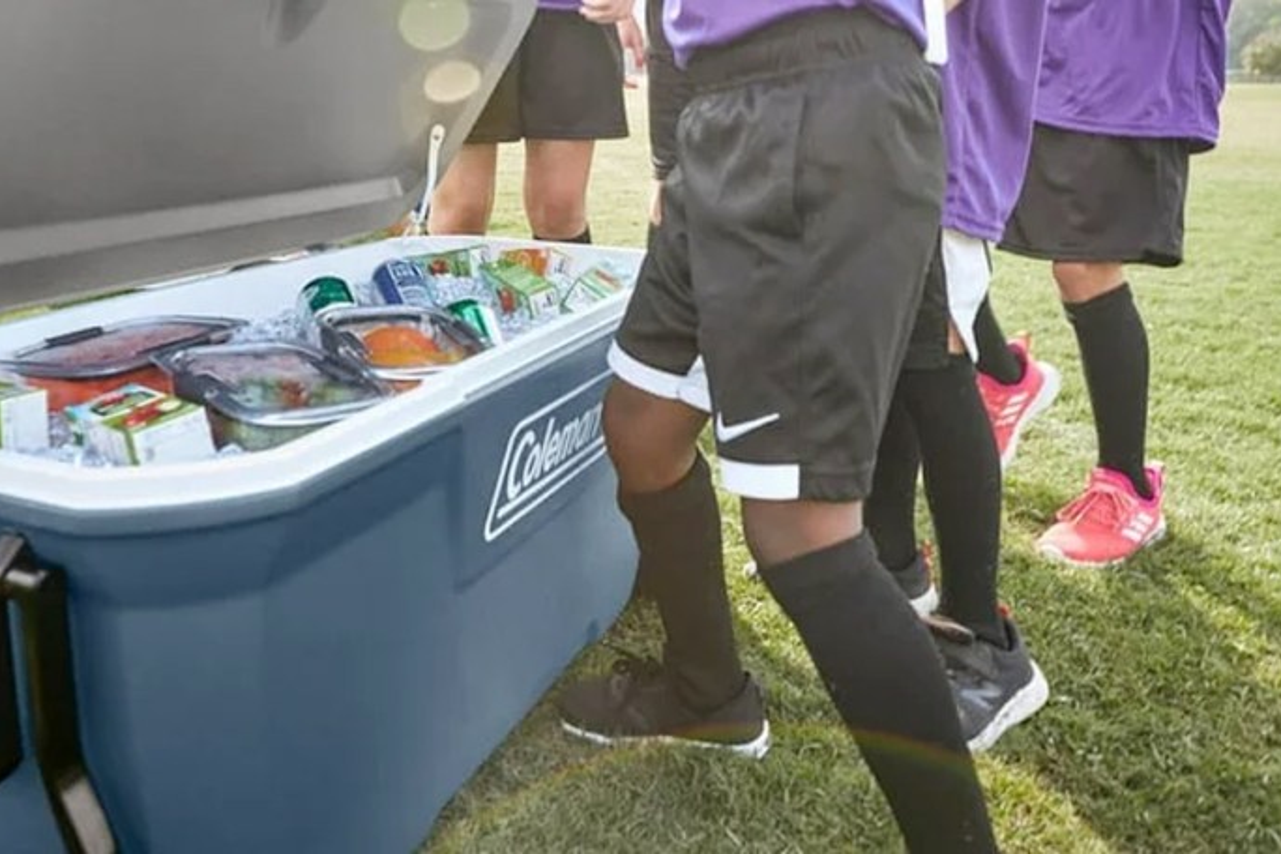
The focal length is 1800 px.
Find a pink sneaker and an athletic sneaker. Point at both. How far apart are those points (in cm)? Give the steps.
Pink sneaker: at (1107, 521), depth ≈ 227.4 cm
Athletic sneaker: at (662, 712), depth ≈ 180.0 cm
Gap across the image ≈ 62.7 cm
Depth gap = 227.4 - 180.0 = 47.4 cm
Total distance = √(gap across the image² + depth gap²) = √(62.7² + 47.4²) = 78.6 cm
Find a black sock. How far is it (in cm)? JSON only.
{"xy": [959, 491], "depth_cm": 181.7}
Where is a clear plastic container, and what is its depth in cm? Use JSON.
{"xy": [111, 356], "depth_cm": 170.0}
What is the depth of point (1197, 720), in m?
1.859
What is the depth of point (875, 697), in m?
1.449
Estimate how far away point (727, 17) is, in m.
1.395
